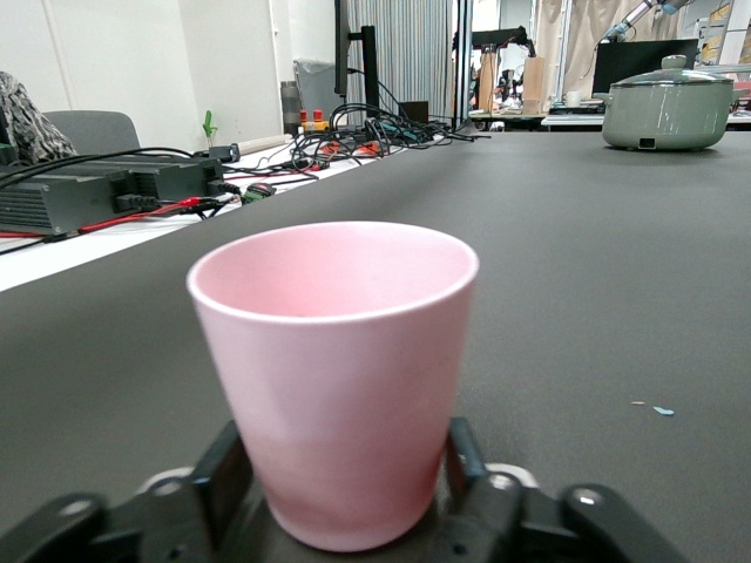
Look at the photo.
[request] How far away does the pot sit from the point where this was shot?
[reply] About 923 mm.
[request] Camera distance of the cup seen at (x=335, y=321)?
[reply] About 91 mm from the camera.
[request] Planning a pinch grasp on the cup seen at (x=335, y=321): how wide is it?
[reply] Roughly 63 mm.
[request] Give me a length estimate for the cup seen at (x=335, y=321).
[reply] Somewhere around 98 mm.
